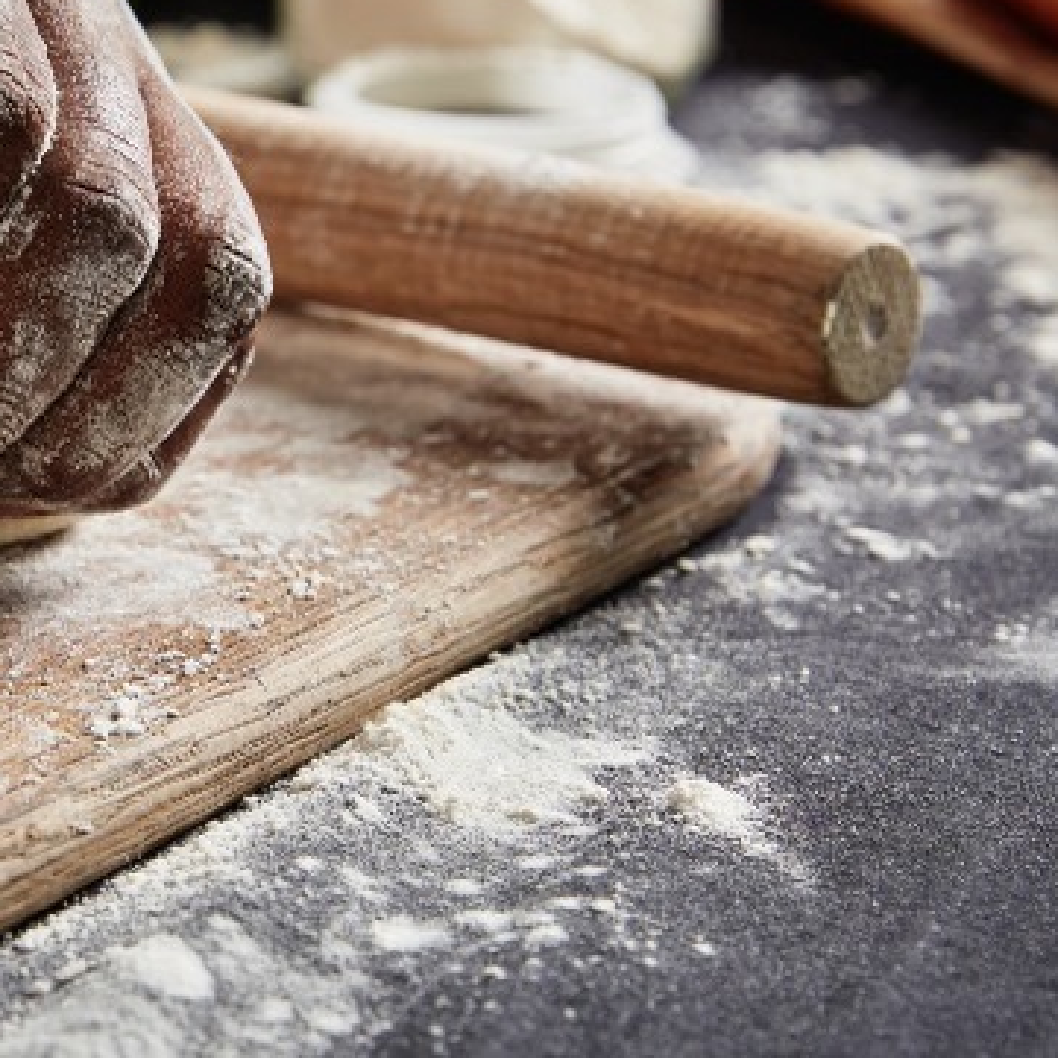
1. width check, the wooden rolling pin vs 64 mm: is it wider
No.
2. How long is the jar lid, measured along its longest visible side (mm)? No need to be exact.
86 mm.
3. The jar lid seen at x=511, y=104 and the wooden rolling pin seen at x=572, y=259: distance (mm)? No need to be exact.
171 mm.
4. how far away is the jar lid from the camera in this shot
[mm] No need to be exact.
858 mm.
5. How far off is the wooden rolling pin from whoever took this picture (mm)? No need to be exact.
693 mm.
